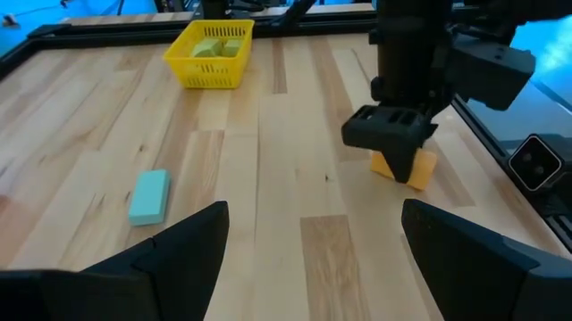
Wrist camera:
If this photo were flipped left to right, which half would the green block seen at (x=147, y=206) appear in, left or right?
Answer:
right
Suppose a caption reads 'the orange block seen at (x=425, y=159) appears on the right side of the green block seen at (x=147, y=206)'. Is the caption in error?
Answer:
no
